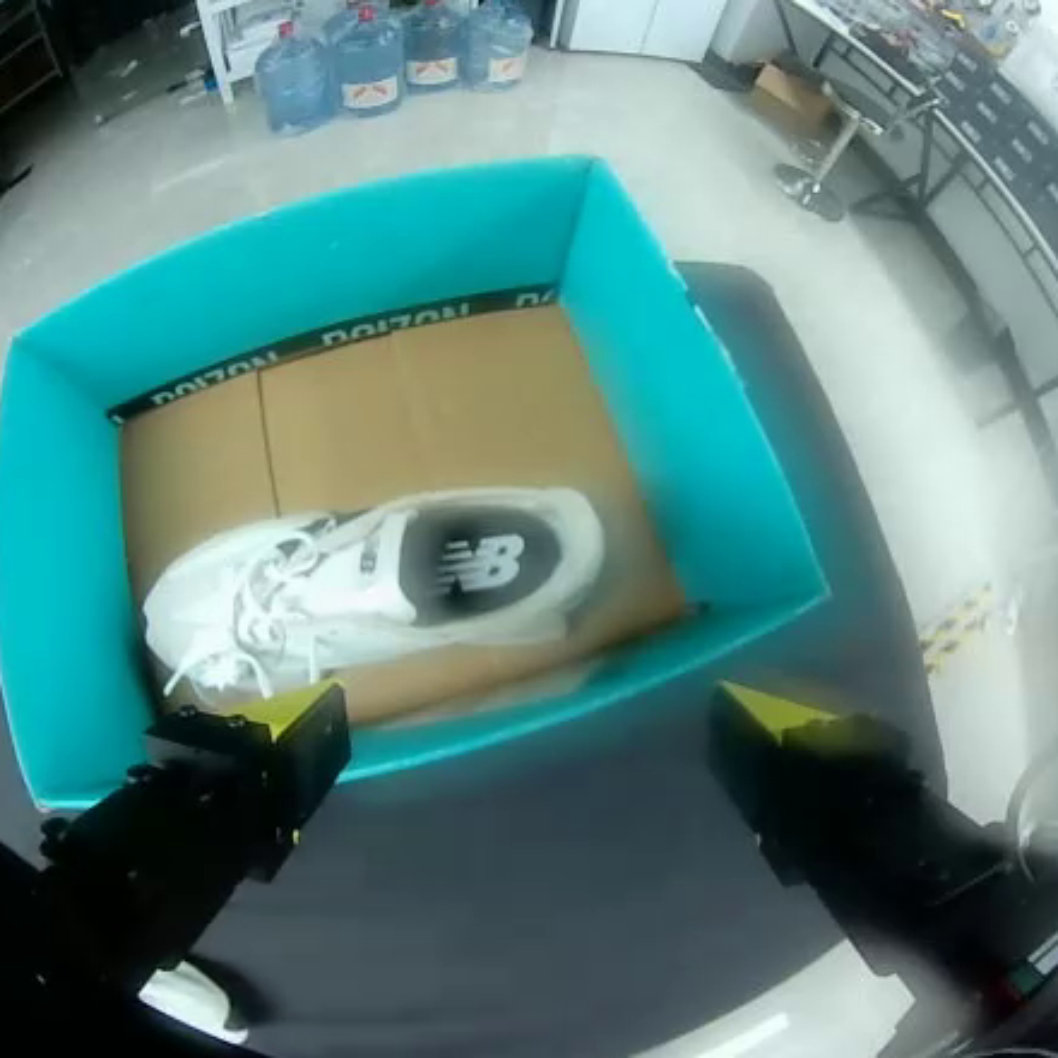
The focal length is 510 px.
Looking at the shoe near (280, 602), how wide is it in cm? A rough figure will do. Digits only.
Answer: 7
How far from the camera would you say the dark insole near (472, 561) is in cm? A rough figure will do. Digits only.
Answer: 29
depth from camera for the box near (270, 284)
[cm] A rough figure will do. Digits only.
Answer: 28
